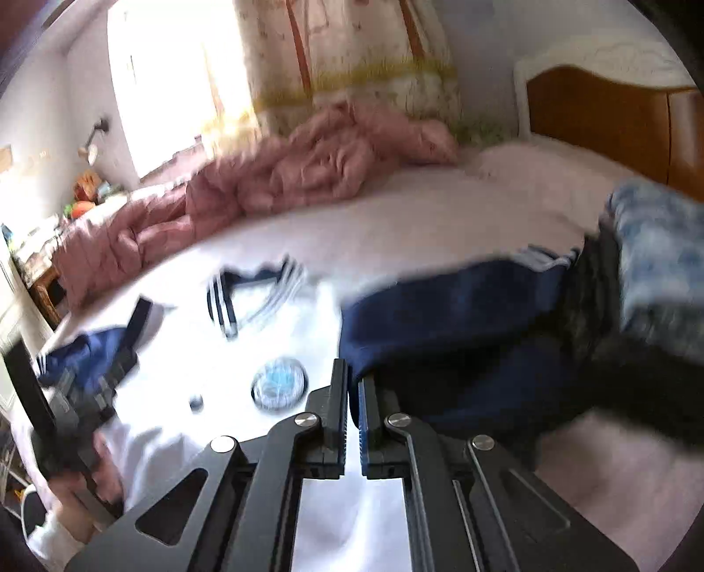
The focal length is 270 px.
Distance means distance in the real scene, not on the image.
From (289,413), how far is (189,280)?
437mm

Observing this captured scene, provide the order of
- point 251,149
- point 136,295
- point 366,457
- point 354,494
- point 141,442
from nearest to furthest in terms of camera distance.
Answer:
point 366,457
point 354,494
point 141,442
point 136,295
point 251,149

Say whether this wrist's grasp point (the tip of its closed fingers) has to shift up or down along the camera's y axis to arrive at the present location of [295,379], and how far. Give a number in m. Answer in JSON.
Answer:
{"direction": "down", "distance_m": 0.044}

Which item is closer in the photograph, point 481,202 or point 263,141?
point 481,202

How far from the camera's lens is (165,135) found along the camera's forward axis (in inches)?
46.90

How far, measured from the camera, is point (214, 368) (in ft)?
0.916

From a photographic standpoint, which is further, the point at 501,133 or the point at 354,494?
the point at 501,133

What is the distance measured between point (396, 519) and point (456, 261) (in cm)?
31.2

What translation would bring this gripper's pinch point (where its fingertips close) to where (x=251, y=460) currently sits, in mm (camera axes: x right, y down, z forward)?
(-29, 11, -66)

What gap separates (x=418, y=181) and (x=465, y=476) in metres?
0.696

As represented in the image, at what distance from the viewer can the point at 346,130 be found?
720mm

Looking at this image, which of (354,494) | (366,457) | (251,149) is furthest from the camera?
(251,149)

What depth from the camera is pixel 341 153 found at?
63.1cm

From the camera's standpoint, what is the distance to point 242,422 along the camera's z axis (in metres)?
0.214

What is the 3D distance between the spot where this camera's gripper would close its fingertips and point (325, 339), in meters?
0.158

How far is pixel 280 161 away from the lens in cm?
68.0

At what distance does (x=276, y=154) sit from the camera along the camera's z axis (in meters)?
0.674

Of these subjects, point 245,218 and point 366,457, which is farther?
point 245,218

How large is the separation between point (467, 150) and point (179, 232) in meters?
0.985

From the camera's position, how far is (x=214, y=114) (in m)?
0.919

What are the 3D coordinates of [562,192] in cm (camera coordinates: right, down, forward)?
(38.0, -18.7, 34.5)

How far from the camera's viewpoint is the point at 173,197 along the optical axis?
711 mm

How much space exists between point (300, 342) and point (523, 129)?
1.312 metres

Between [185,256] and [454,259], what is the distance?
0.663 metres

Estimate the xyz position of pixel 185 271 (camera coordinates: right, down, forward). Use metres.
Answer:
(-0.392, -0.059, 0.554)

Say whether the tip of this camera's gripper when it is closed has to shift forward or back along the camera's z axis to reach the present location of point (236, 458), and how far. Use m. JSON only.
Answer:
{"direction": "back", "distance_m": 0.069}

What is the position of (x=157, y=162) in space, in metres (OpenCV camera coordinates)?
(-1.178, -0.815, 1.179)
